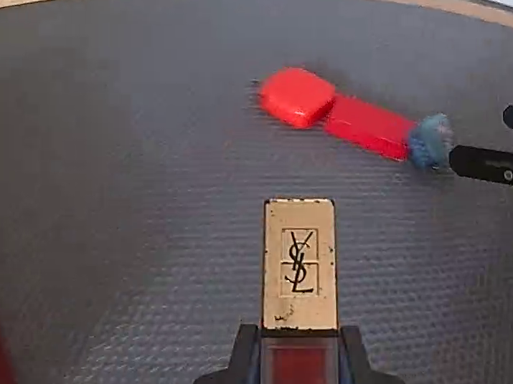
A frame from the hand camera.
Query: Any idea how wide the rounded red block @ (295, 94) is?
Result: around 47 millimetres
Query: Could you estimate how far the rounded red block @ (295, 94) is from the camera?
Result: around 282 millimetres
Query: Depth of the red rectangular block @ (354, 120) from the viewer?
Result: around 286 millimetres
